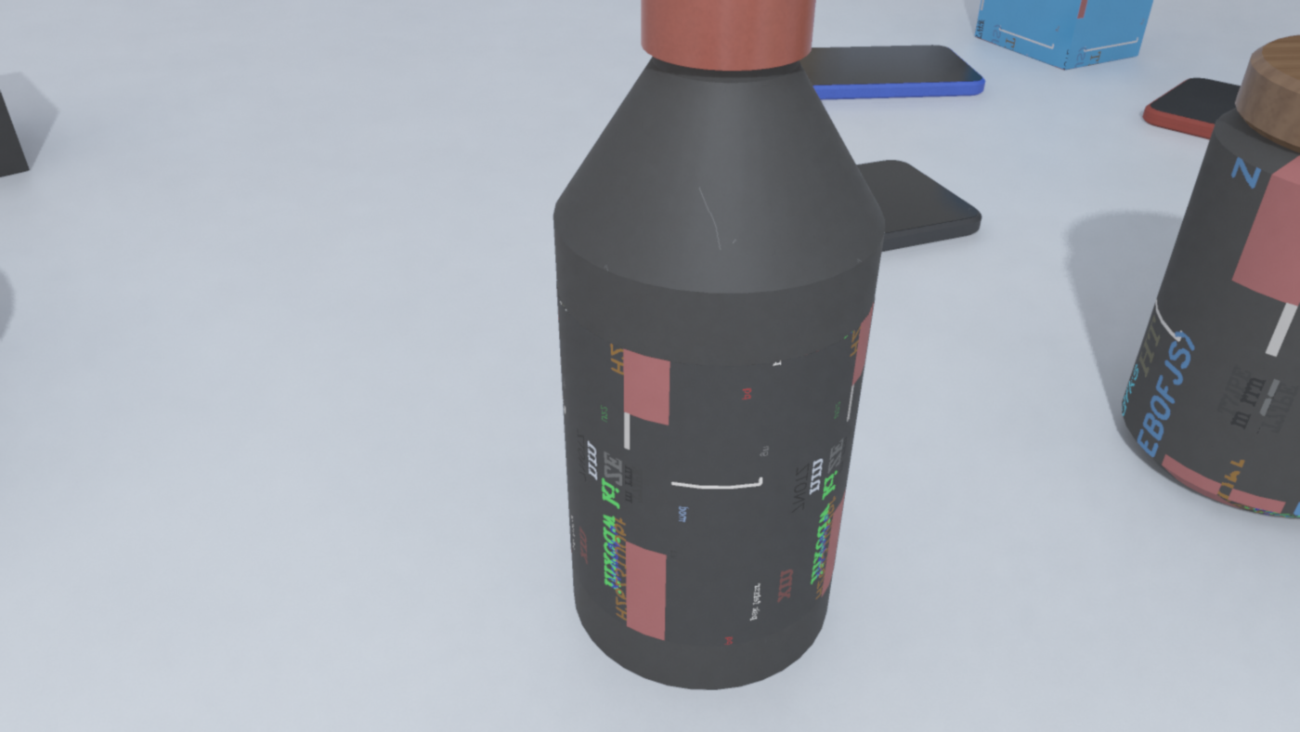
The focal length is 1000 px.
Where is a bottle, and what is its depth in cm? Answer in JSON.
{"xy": [712, 348], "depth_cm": 17.3}
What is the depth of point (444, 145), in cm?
49.3
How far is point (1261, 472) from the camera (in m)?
0.26
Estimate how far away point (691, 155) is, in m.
0.17
